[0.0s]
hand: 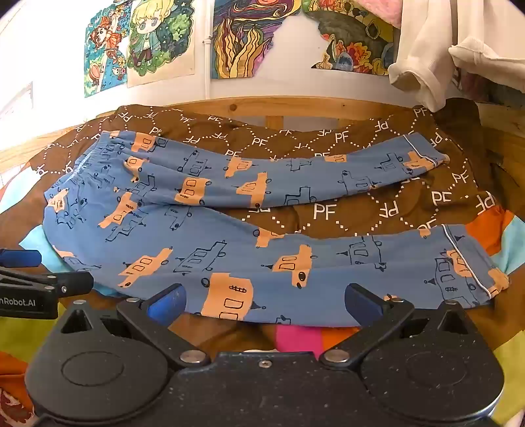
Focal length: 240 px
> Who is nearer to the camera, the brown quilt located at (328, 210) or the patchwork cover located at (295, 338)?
The patchwork cover.
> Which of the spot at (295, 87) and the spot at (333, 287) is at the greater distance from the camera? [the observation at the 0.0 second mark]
The spot at (295, 87).
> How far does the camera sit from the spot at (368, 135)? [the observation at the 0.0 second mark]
0.477m.
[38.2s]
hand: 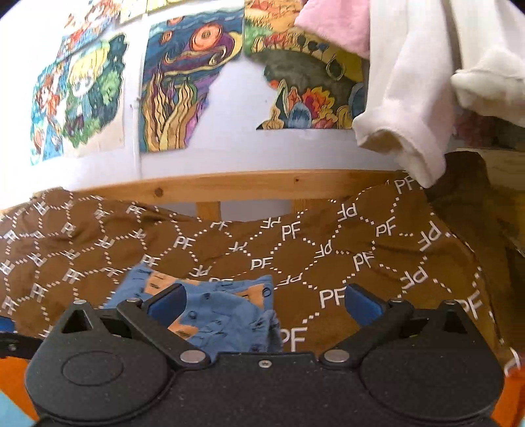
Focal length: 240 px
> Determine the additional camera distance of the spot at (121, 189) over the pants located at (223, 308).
0.256m.
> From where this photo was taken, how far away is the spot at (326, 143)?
0.492m.
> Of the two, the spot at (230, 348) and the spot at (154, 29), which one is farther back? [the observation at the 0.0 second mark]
The spot at (154, 29).
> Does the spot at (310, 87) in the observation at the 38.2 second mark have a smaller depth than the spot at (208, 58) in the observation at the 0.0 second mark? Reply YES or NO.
YES.
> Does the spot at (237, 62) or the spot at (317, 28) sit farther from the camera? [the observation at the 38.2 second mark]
The spot at (237, 62).
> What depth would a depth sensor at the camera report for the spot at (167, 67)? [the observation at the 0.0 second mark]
0.600m.
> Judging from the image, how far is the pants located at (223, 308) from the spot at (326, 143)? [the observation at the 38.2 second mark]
0.406m.
